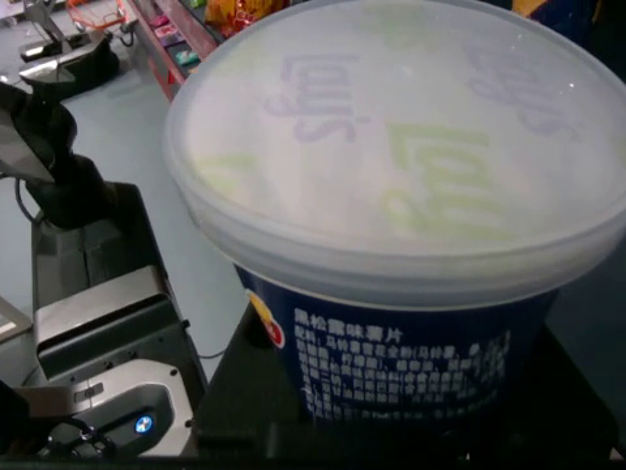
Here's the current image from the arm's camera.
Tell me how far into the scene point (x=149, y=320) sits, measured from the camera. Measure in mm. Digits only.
473
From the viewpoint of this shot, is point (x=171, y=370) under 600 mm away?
yep
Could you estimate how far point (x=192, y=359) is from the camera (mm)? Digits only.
446
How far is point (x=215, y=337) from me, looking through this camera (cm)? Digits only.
125.8
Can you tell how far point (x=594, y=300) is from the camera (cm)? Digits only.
22.8
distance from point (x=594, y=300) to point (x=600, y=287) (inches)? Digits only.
0.4
